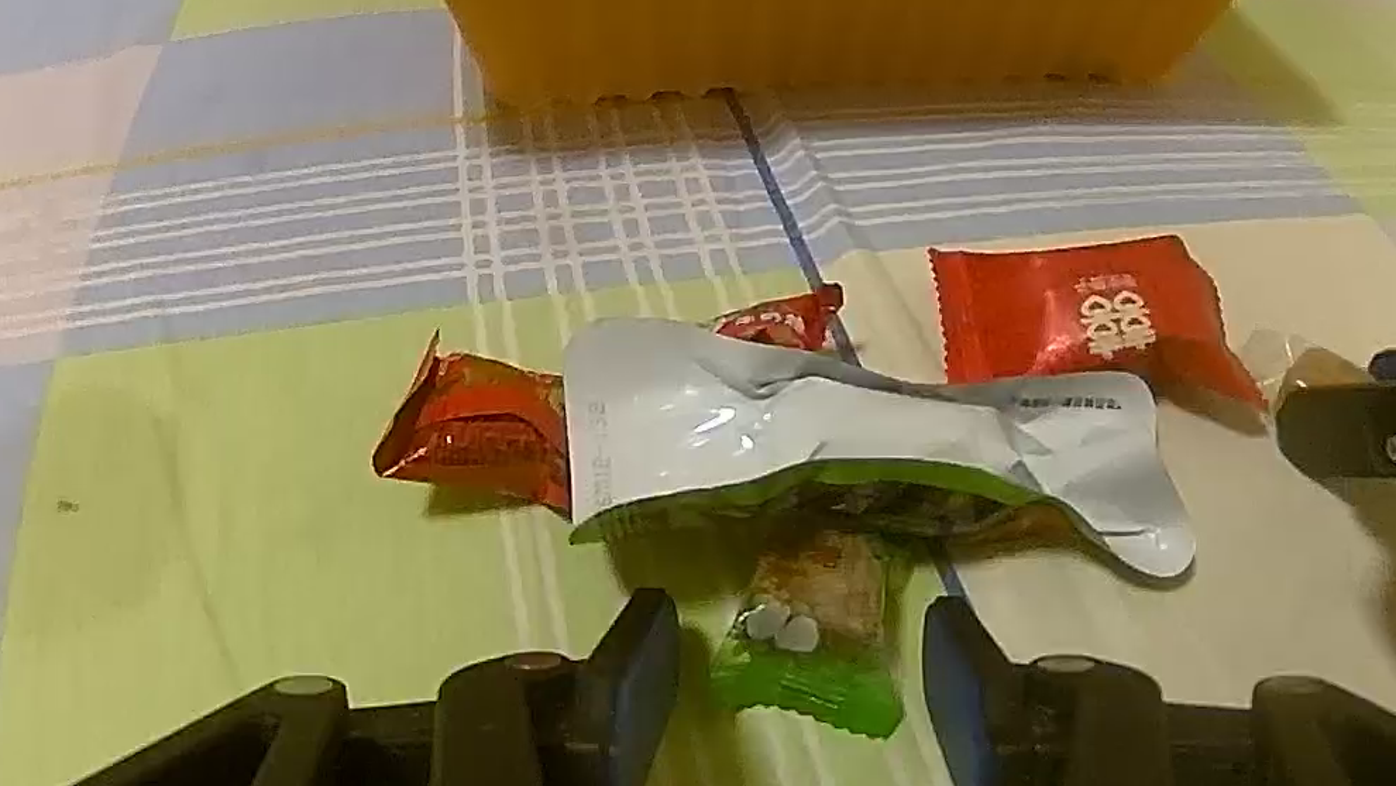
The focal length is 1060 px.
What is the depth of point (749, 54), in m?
0.276
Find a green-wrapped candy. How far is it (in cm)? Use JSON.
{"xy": [817, 662], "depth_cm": 16.4}
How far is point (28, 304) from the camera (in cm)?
20.3
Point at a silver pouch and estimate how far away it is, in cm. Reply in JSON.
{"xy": [836, 426], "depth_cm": 17.4}
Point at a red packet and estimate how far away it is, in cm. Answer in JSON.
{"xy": [1082, 322], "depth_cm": 20.6}
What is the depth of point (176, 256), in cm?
22.1
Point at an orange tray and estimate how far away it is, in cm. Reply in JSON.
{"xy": [836, 34], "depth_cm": 27.5}
